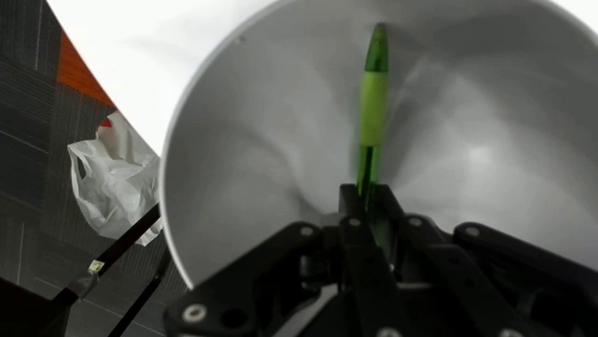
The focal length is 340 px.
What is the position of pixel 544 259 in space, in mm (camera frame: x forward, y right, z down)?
(104, 74, 27)

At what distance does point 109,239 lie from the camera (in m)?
1.244

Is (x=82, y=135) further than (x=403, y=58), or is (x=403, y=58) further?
(x=82, y=135)

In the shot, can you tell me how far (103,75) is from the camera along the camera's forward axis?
0.184m

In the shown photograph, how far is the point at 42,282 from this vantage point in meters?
1.377

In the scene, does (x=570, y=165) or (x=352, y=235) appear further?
(x=570, y=165)

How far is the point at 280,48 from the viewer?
0.407 ft

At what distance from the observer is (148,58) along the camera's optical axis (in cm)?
18.0

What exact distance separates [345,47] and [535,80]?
77mm

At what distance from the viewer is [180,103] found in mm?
111

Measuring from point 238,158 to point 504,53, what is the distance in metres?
0.116

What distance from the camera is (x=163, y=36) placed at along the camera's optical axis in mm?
175

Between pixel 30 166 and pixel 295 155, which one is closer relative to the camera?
pixel 295 155

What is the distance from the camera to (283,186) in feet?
0.585

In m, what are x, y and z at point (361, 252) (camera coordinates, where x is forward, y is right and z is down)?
(0.101, 0.018, 0.024)

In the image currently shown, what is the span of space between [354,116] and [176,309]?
12.2 cm

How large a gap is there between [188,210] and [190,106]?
43mm

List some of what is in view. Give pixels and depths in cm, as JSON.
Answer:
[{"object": "grey bowl", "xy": [224, 154], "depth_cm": 14.3}, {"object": "white plastic bag", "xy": [117, 187], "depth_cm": 80.9}, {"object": "green pen", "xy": [373, 107], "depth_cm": 14.7}]
